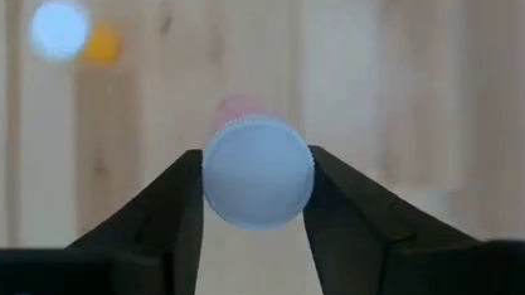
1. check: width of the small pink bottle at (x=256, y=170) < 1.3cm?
no
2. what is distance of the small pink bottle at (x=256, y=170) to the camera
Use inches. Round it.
about 4in
